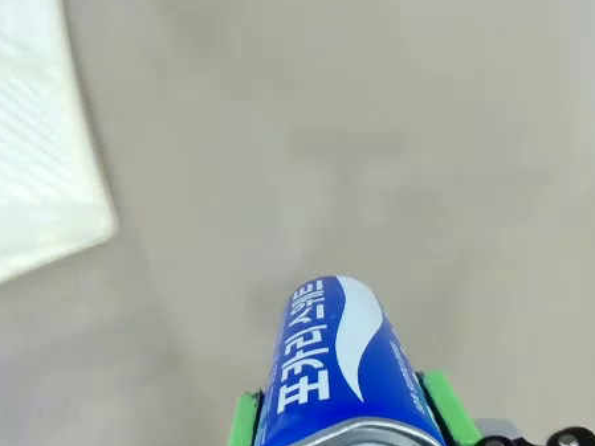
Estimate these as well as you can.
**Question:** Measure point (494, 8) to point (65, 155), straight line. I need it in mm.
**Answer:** Just about 329 mm.

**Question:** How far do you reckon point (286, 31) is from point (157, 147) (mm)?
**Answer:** Looks like 120 mm.

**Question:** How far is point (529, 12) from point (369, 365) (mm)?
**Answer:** Looks like 337 mm.

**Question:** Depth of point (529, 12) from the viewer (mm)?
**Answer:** The depth is 327 mm.

